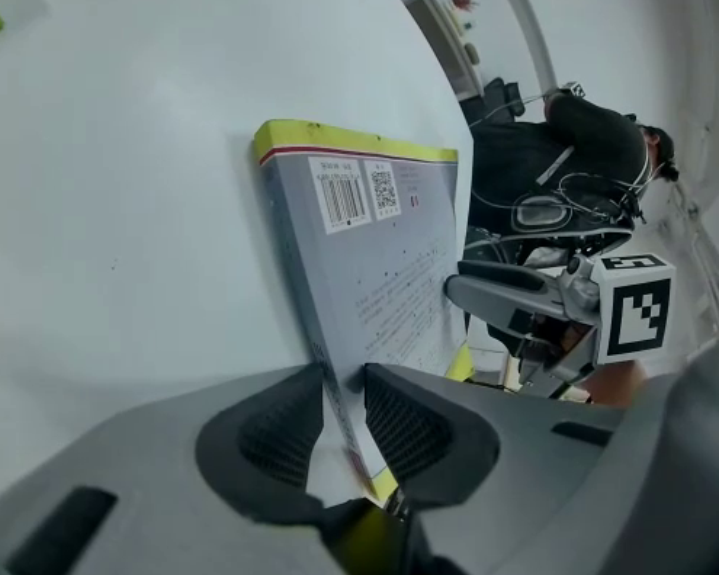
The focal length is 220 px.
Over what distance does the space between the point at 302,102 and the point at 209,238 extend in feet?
0.30

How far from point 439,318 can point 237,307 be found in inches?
6.52

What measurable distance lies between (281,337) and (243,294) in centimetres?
2.7

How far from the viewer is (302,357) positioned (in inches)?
4.09

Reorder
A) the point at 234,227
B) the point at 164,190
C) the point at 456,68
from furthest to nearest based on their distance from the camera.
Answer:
the point at 456,68 > the point at 234,227 > the point at 164,190

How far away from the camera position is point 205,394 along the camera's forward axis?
0.236 ft

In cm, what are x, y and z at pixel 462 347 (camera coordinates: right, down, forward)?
(12.1, 7.3, 24.9)

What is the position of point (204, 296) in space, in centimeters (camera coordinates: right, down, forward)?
(-5.7, 0.5, 7.0)

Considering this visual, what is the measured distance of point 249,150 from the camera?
75mm

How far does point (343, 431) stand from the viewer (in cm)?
12.5

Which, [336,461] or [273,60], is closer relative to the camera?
[273,60]

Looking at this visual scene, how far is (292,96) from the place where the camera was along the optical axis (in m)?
0.09

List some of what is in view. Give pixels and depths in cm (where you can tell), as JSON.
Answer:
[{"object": "grey book", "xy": [378, 253], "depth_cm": 12.1}, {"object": "table", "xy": [96, 180]}]

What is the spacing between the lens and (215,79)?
0.187ft

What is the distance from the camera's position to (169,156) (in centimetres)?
5.3

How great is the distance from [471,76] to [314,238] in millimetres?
1851

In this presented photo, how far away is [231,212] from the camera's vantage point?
0.243ft

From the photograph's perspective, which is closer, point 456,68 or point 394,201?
point 394,201
